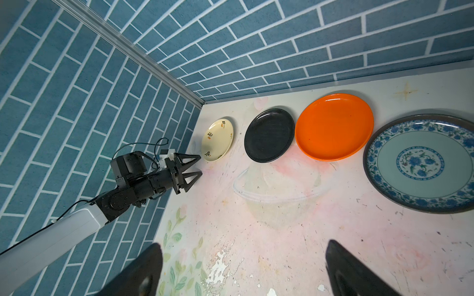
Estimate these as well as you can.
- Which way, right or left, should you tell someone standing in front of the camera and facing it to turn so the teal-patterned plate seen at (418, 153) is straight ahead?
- Left
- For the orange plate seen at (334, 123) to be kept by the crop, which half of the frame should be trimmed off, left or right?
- Left
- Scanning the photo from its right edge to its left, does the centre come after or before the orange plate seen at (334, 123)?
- After
